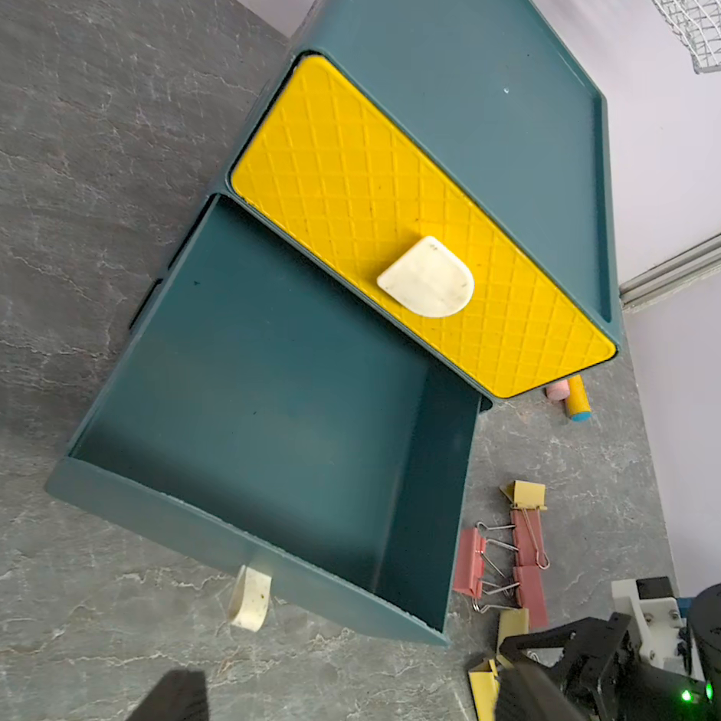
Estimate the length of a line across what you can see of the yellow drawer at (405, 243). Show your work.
Physical span ≈ 17.6 cm
Edges: (268, 113), (550, 381)
Span in the image = √((550 − 268)² + (381 − 113)²) = 389 px
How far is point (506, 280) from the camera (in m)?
0.22
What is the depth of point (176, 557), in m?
0.31
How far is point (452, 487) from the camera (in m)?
0.29
